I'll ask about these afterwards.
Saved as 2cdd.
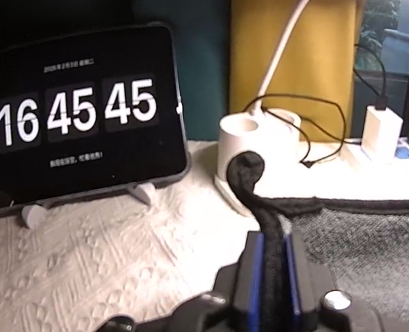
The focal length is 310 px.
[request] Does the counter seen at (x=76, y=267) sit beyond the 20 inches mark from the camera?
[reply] No.
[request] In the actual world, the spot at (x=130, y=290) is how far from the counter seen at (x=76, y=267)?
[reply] 2.4 inches.
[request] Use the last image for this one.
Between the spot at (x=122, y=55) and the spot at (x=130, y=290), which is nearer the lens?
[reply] The spot at (x=130, y=290).
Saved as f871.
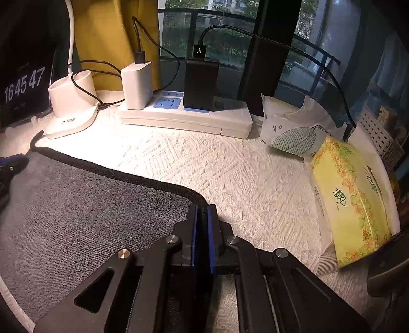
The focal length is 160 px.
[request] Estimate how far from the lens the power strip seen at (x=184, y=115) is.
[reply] 7.7 inches.
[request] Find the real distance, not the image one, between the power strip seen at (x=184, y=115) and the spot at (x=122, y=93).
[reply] 6.1 inches.
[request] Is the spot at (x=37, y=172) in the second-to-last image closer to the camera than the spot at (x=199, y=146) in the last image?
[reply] No.
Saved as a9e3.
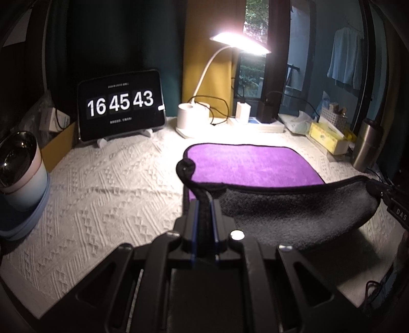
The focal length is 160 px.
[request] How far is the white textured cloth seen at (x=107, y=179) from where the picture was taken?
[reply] 10.0 inches.
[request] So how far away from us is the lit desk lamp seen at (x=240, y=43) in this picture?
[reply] 9.0 inches.
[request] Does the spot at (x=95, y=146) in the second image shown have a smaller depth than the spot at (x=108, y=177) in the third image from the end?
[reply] Yes.
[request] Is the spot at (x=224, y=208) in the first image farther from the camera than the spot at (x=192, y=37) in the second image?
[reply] No.
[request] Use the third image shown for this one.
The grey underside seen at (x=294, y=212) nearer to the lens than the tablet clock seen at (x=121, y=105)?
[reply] Yes.
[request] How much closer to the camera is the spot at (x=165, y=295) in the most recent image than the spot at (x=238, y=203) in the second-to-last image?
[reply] 4.0 inches.
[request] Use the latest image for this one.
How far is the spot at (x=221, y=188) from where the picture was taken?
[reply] 5.8 inches.
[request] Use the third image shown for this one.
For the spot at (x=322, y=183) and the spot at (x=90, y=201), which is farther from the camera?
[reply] The spot at (x=322, y=183).
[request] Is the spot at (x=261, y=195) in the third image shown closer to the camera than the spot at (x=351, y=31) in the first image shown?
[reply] Yes.
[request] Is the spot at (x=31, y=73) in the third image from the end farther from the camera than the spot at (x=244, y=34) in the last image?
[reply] Yes.
